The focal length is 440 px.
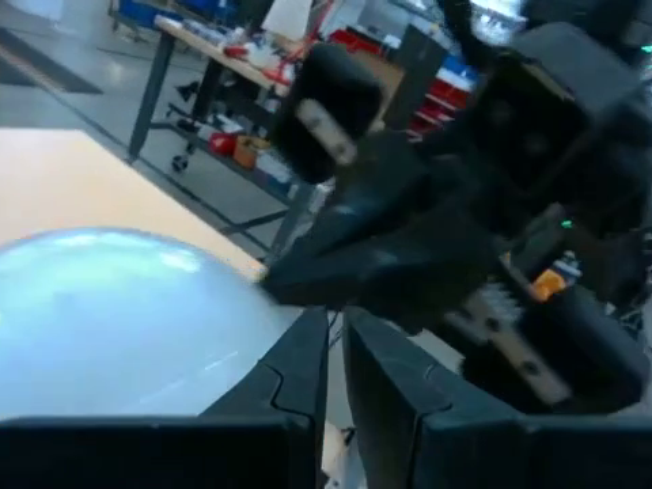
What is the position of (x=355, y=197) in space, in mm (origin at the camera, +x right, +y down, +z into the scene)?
(10, -17, 161)

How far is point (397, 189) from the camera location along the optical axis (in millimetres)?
161

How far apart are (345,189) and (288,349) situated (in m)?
0.103

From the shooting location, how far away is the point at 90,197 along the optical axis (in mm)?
925

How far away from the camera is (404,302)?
164mm

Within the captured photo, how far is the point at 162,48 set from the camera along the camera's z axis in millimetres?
2367

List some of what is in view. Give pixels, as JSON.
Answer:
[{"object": "globe", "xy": [90, 326]}]

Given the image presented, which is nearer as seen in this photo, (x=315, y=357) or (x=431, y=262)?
(x=315, y=357)

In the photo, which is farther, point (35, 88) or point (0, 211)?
point (35, 88)

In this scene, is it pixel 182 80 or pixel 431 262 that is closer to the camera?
pixel 431 262

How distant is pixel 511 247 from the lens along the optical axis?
0.171 m

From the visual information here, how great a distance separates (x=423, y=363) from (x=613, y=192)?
12.6 cm

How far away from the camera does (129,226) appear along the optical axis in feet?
2.975

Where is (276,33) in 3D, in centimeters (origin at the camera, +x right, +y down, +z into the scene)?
(-27.7, -116.4, 241.2)

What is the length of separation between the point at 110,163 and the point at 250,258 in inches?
17.69

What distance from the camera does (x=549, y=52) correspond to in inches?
6.21

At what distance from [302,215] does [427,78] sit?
71.73 inches

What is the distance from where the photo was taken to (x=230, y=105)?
9.014 ft
